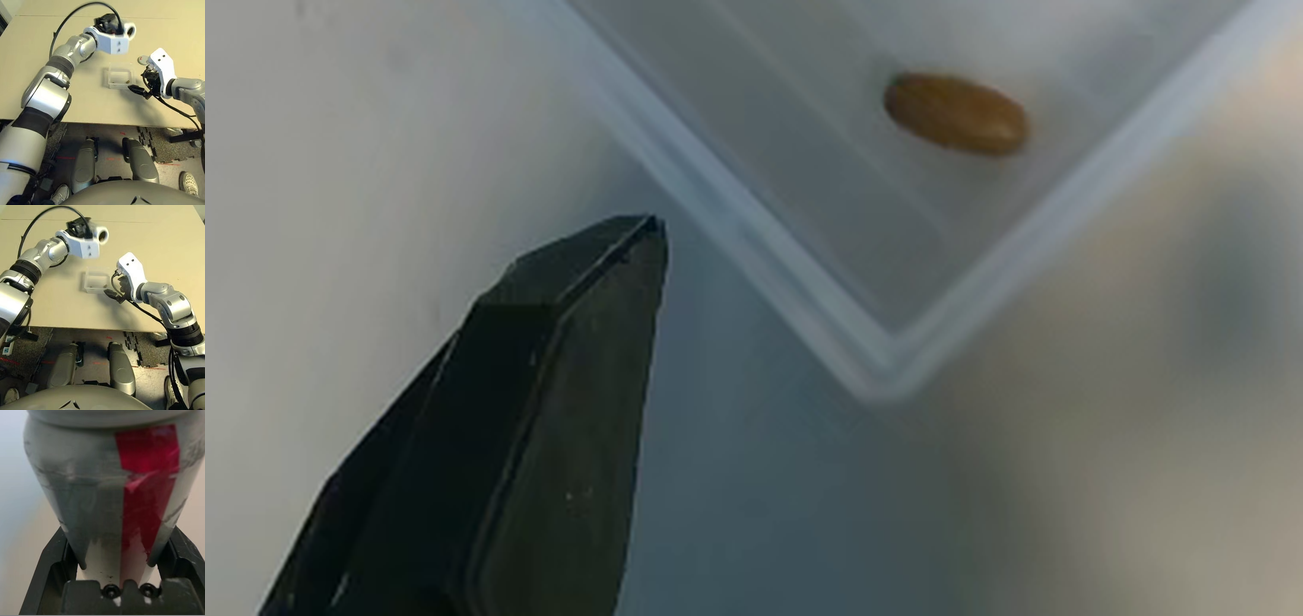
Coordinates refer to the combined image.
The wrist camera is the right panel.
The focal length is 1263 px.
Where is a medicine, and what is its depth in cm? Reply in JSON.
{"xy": [956, 113], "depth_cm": 17.1}
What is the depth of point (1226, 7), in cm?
18.2
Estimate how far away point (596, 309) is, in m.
0.105
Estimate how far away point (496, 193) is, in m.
0.179
